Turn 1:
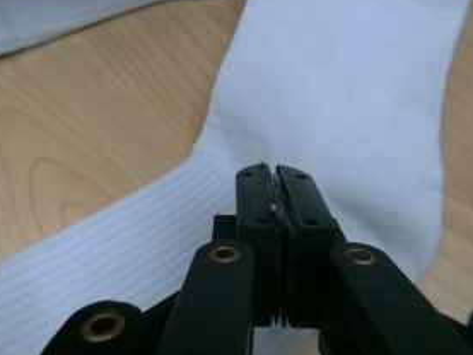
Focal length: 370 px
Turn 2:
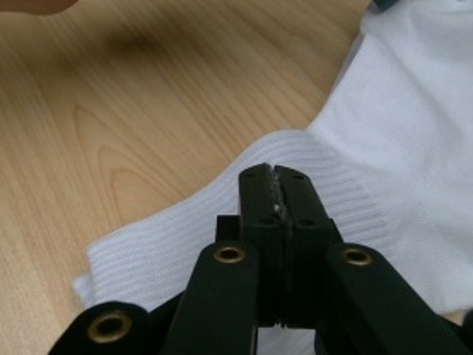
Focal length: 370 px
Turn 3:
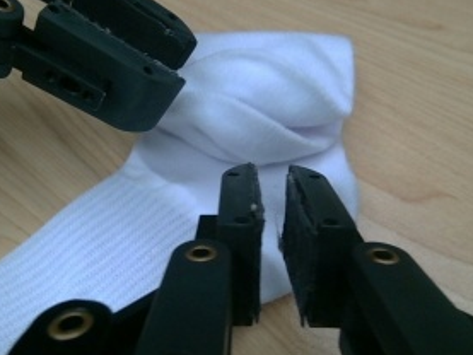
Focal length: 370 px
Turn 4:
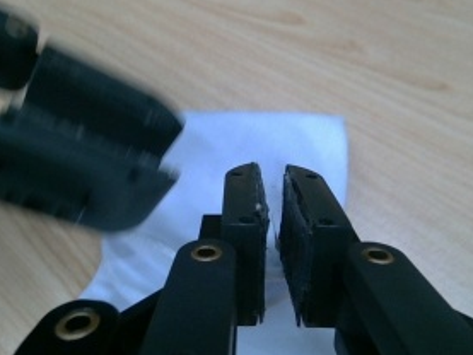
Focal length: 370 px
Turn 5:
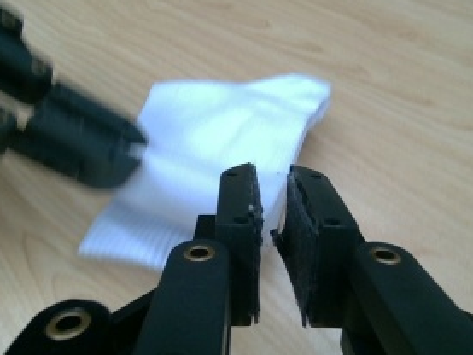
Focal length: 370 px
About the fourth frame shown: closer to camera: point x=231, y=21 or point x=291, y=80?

Point x=291, y=80.

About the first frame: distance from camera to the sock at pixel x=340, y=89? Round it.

14 cm.

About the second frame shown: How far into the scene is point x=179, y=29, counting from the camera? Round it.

22 cm.

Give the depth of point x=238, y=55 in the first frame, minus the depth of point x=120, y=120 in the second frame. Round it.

-4 cm.

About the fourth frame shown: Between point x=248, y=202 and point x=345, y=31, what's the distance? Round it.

16 cm.

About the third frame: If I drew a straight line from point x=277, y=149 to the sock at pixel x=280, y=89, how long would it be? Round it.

2 cm.

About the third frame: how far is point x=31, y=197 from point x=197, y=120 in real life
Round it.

9 cm.

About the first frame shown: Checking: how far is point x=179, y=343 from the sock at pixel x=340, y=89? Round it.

12 cm.

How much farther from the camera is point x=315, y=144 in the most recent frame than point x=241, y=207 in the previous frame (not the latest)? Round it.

14 cm.

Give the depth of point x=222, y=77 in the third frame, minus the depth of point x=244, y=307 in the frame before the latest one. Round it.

4 cm.

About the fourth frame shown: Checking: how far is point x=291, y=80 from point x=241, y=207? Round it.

12 cm.

